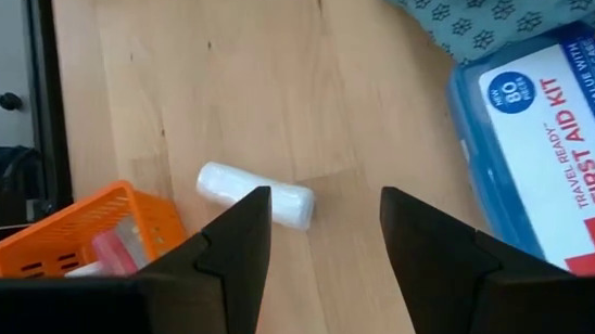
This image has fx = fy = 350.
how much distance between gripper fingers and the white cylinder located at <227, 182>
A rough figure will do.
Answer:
5 inches
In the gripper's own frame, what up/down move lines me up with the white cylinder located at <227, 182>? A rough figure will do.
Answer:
2 inches down
